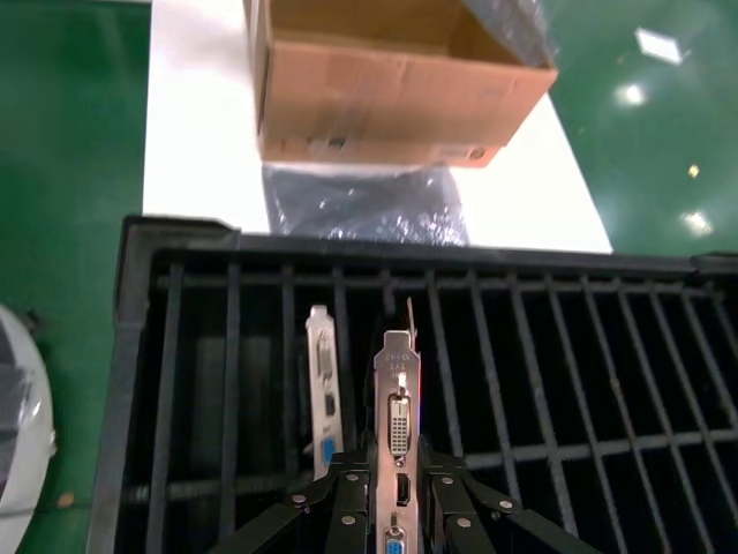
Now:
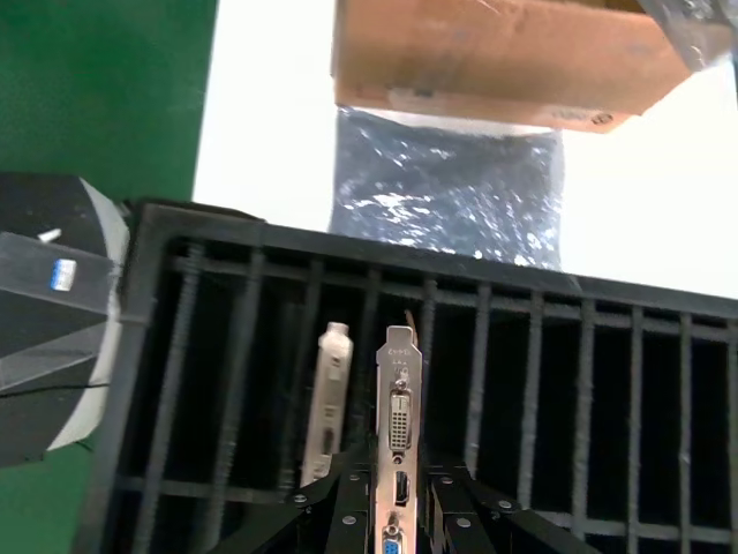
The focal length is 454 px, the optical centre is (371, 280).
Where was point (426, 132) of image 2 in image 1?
[341, 178]
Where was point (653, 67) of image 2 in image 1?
[504, 105]
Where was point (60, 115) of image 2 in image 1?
out of view
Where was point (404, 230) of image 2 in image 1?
hidden
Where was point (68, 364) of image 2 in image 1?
out of view
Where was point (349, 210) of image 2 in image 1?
hidden
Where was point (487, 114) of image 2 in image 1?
[389, 158]
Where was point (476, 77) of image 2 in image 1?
[378, 124]
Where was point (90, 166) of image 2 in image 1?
out of view
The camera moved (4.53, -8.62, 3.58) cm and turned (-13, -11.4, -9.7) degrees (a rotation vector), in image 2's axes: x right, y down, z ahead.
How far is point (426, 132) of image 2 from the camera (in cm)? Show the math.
In image 1: (341, 178)
Lens distortion: small
Without the rotation = (341, 178) rotated by (13, 11.4, 9.7) degrees = (462, 64)
Shift in y = 64 − 132 = -68 px
Pixels from centre = 64 − 280 = -216 px
Depth = (focal length × move down − pixels from centre × move ahead) / shift = (454 × (-8.62) − (-216) × 3.58) / (-68) = (-3913.48 − (-773.28)) / (-68) = -3140.2 / (-68) = 46.2 cm
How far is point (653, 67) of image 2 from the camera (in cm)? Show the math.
In image 1: (504, 105)
Lens distortion: small
Without the rotation = (504, 105) rotated by (13, 11.4, 9.7) degrees = (680, -11)
Shift in y = -11 − 67 = -78 px
Pixels from centre = -11 − 280 = -291 px
Depth = (focal length × move down − pixels from centre × move ahead) / shift = (454 × (-8.62) − (-291) × 3.58) / (-78) = (-3913.48 − (-1041.78)) / (-78) = -2871.7 / (-78) = 36.8 cm
